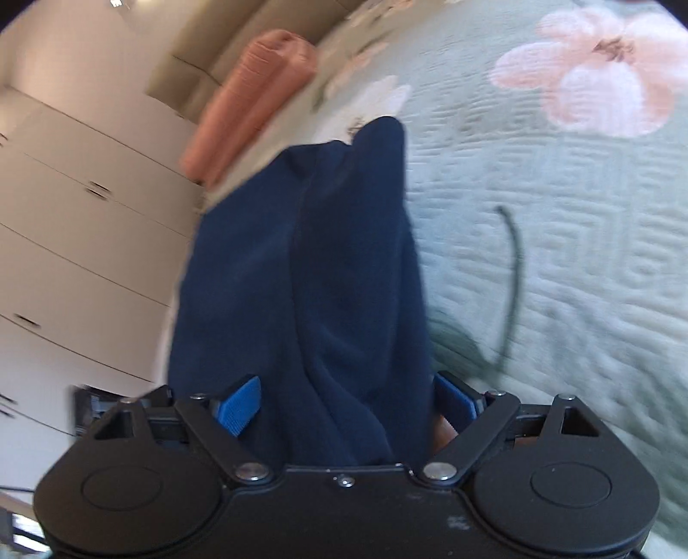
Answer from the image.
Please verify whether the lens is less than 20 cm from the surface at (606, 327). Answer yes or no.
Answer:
Yes.
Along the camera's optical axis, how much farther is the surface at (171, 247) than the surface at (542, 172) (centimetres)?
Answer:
146.4 cm.
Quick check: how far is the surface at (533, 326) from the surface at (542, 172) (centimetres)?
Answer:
10.0 cm.
